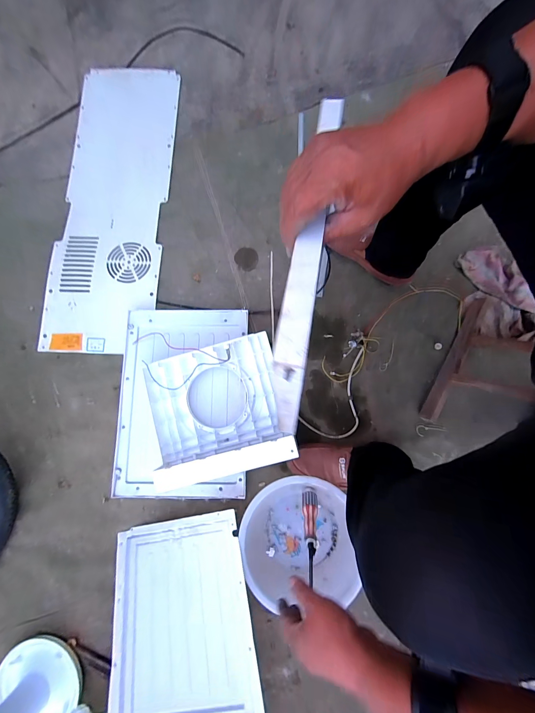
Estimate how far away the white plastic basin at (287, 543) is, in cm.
61.5
